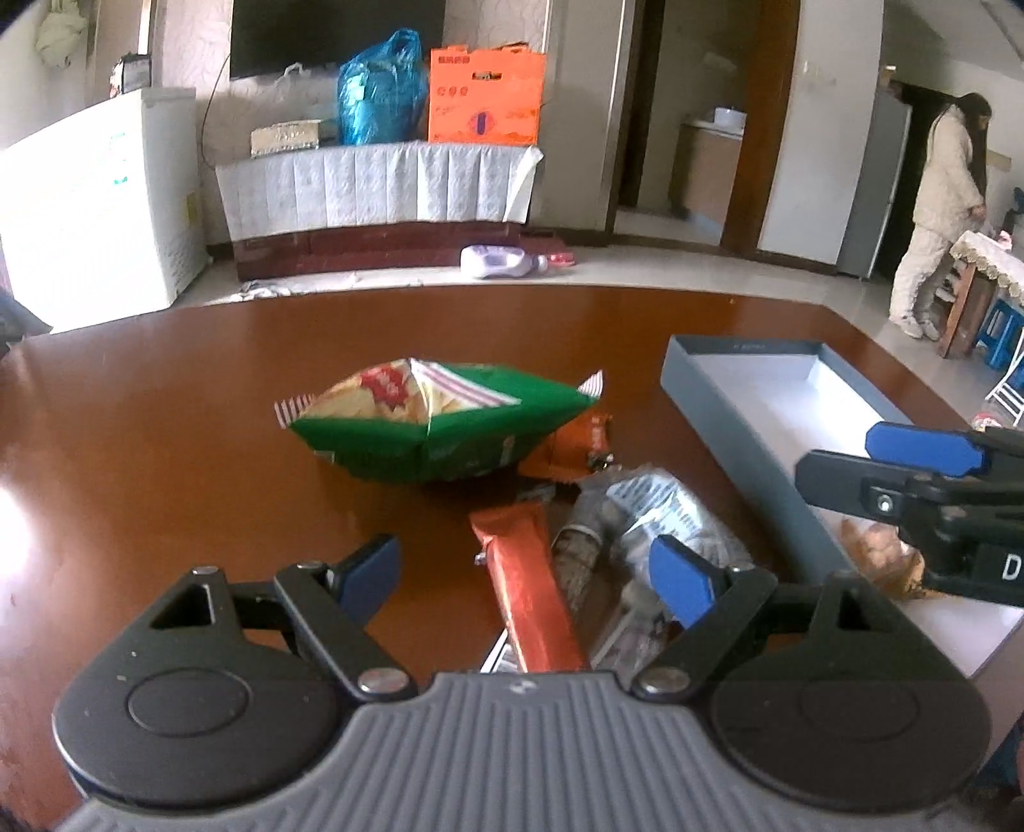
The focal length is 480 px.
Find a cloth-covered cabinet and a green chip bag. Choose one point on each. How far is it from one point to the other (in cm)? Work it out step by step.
Cloth-covered cabinet: pixel (383, 186), depth ≈ 153.7 cm
Green chip bag: pixel (435, 422), depth ≈ 20.1 cm
Difference in the image plane ≈ 98.6 cm
Depth difference = 153.7 − 20.1 = 133.6 cm
Total distance = √(difference in the image plane² + depth difference²) = √(98.6² + 133.6²) = 166.0 cm
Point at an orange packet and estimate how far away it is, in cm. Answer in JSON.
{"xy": [576, 448], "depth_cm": 26.4}
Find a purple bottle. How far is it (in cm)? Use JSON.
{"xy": [500, 260], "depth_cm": 169.5}
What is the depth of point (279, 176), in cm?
140.0
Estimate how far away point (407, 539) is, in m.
0.226
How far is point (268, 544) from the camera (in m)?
0.211
